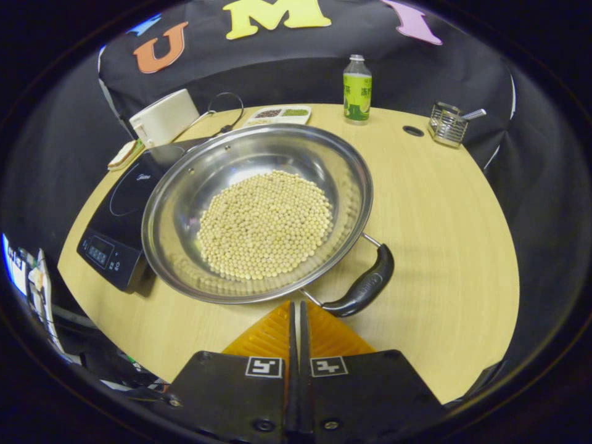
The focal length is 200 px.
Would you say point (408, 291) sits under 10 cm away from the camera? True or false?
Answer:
False.
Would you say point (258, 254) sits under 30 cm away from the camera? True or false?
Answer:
True.
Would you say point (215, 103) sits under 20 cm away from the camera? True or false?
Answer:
False.
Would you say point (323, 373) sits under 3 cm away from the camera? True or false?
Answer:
False.
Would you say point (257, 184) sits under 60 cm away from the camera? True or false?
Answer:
True.
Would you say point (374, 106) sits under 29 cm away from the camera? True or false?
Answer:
False.
